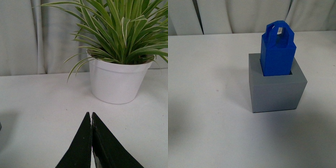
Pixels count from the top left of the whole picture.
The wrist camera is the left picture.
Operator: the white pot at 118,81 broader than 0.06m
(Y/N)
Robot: Y
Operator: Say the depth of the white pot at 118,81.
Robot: About 0.348m from the camera.
